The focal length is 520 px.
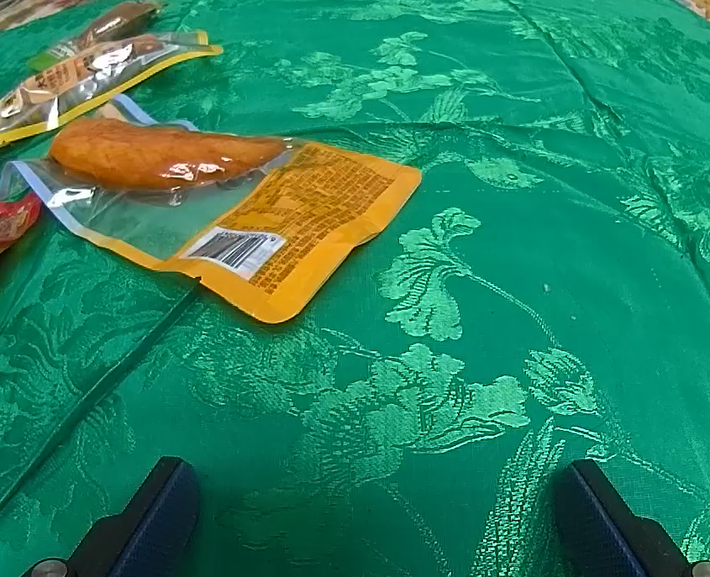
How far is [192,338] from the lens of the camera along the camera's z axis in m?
0.145

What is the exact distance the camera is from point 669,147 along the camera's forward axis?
20.9 centimetres

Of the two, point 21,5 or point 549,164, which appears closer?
point 549,164

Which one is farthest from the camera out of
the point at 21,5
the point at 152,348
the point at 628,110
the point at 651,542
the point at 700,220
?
the point at 21,5

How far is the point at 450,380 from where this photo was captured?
0.435ft

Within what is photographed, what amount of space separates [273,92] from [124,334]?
0.151 meters

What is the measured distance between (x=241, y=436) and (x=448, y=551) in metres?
0.058

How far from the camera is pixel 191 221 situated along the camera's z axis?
16.8 centimetres

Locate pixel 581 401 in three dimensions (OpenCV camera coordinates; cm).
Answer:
(6.0, 2.9, 12.6)

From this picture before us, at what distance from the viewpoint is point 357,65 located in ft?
0.861

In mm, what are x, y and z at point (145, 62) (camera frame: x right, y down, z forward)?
(-110, -121, 240)

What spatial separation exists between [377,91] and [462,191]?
8.7 centimetres

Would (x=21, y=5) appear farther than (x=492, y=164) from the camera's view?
Yes

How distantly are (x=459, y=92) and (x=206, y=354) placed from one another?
0.580 ft

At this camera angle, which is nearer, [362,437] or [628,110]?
[362,437]

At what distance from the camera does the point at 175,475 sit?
10.2 centimetres

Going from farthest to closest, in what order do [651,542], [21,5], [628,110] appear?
[21,5]
[628,110]
[651,542]

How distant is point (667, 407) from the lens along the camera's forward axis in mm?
122

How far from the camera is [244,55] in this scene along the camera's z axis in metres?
0.283

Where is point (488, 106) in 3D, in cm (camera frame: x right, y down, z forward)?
(6.2, -8.7, 22.9)

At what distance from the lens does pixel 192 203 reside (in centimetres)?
17.4

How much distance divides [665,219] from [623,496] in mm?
116

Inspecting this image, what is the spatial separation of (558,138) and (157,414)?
0.629 feet
